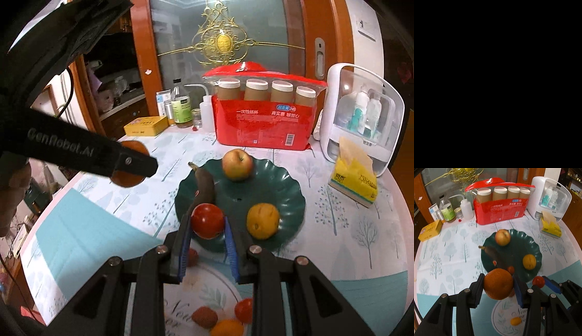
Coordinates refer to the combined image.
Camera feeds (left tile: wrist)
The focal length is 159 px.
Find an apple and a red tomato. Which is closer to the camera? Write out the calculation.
Apple: pixel (236, 165), depth ≈ 30.3 cm
Red tomato: pixel (207, 217), depth ≈ 11.3 cm
Comparison: 11.3 < 30.3
Answer: red tomato
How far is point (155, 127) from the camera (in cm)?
56.4
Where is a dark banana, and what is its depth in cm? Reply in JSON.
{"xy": [205, 184], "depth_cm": 29.6}
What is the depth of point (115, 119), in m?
1.228
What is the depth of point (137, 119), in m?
0.652
